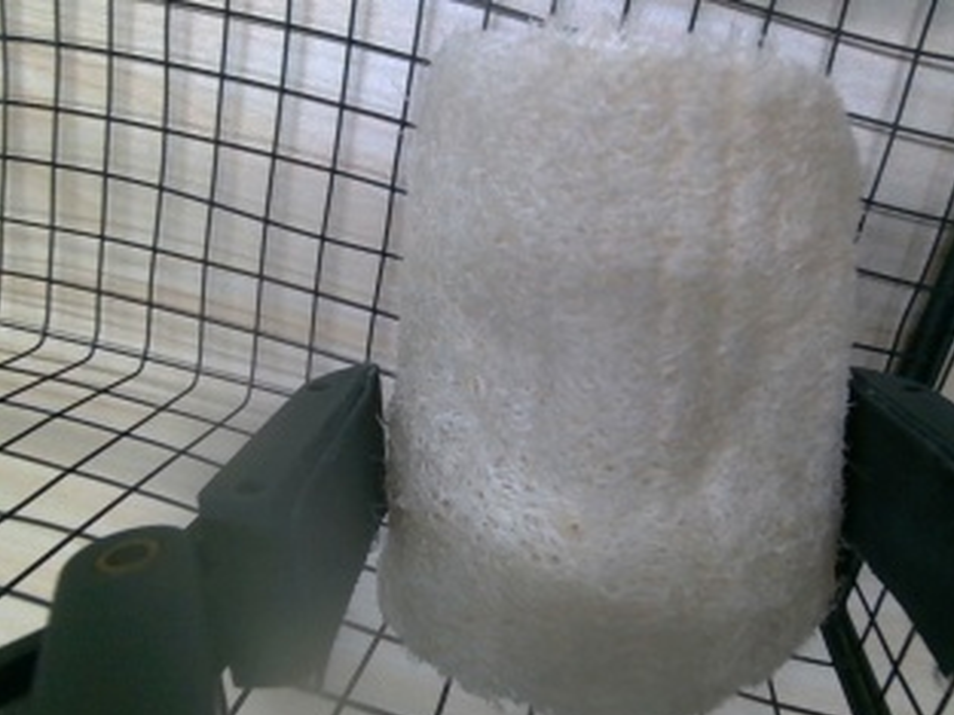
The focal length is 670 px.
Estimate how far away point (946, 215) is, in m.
0.120
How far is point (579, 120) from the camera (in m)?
0.066
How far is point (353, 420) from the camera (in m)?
0.085
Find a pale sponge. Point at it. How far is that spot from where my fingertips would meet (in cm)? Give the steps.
Where the fingertips would meet: at (598, 404), depth ~ 11.2 cm
Pale sponge: at (625, 285), depth ~ 6.8 cm
Forward = object depth - fingertip depth = 6.8 - 11.2 = -4.4 cm
Right of the fingertips ~ -0.1 cm
Down from the fingertips ~ -1.5 cm
Total distance = sqrt(forward**2 + right**2 + down**2) = sqrt((-4.4)**2 + (-0.1)**2 + (-1.5)**2) = 4.6 cm
